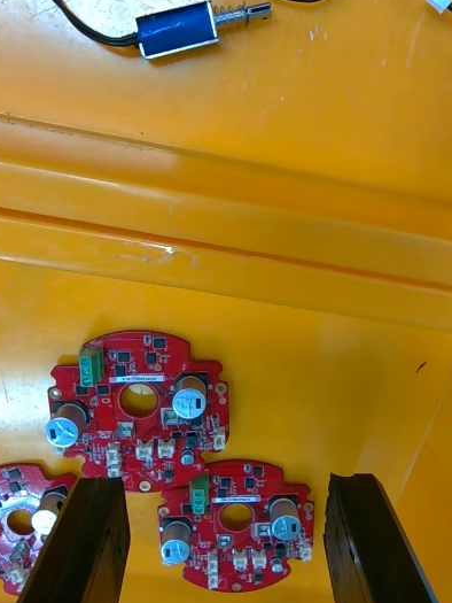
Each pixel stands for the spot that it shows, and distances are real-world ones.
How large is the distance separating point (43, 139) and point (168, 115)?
0.051 metres

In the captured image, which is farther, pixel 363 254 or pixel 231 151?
pixel 231 151

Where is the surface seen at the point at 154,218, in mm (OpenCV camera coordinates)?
(-22, -26, 139)

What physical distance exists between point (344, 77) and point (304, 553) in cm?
25.6

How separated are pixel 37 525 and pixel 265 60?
0.846 feet

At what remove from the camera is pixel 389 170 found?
0.196 meters

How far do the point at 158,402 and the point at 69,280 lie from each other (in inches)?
2.99

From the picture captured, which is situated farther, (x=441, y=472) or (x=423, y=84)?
(x=441, y=472)

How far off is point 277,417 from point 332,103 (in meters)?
0.160

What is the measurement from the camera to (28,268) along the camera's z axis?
0.695ft

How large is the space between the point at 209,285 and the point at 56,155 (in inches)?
2.85

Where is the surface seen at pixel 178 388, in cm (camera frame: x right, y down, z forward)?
(-2.3, 4.2, 22.1)

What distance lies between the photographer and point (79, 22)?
0.166 meters

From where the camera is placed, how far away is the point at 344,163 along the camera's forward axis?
194 mm

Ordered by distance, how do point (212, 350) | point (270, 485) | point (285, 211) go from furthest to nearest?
point (270, 485), point (212, 350), point (285, 211)

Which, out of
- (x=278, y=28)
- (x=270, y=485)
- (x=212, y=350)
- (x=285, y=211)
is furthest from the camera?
(x=270, y=485)

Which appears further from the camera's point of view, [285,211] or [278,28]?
[278,28]

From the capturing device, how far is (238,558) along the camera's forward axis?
0.271 m

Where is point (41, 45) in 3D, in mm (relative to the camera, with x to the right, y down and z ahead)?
(-73, -102, 173)

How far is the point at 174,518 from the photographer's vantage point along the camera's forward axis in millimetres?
267

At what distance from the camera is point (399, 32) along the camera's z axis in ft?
0.569

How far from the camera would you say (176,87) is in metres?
0.181

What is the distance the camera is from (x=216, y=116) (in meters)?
0.186
